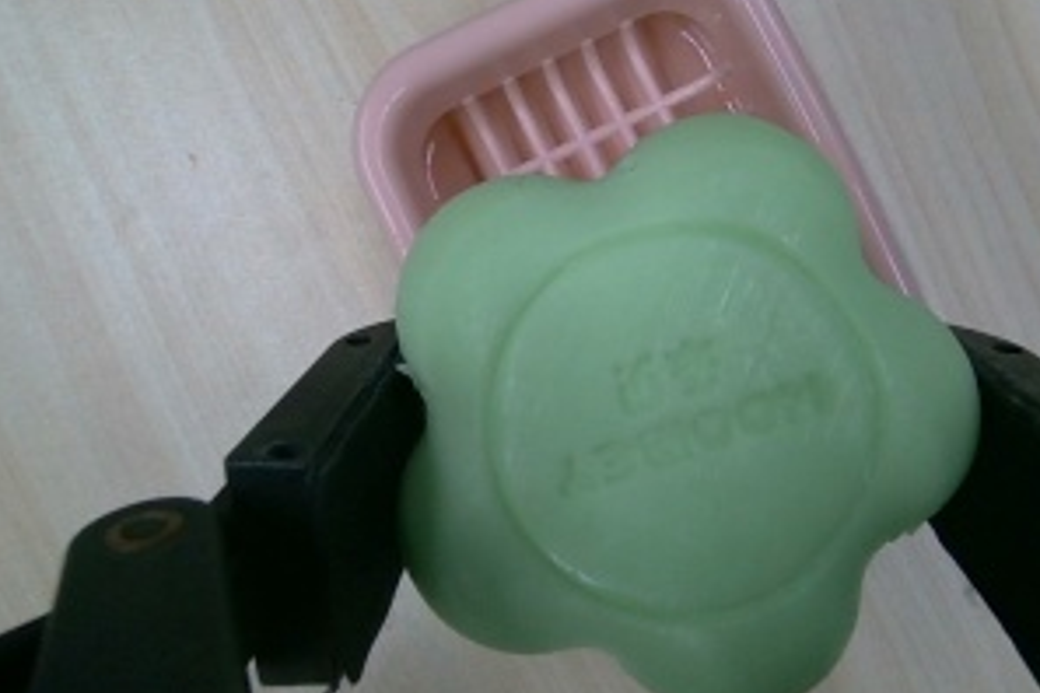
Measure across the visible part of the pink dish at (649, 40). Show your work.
True size ≈ 8.5 cm
Opposite edges: (375, 80), (832, 118)
Size in pixels = √((832 − 375)² + (118 − 80)²) = 459 px
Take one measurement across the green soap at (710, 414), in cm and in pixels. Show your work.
True size ≈ 5.3 cm
Opposite edges: (428, 423), (974, 407)
Size in pixels = √((974 − 428)² + (423 − 407)²) = 546 px
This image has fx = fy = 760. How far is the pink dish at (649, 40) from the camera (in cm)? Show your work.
Depth = focal length × true size ÷ size in pixels = 760 × 8.5 ÷ 459 = 14.1 cm
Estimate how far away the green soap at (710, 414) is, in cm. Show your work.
Depth = focal length × true size ÷ size in pixels = 760 × 5.3 ÷ 546 = 7.4 cm
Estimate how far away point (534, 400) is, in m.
0.069
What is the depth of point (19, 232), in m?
0.170
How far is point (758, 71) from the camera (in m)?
0.144
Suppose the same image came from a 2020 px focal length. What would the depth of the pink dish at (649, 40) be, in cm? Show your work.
Depth = focal length × true size ÷ size in pixels = 2020 × 8.5 ÷ 459 = 37.4 cm
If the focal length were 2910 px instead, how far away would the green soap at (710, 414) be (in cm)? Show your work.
Depth = focal length × true size ÷ size in pixels = 2910 × 5.3 ÷ 546 = 28.2 cm
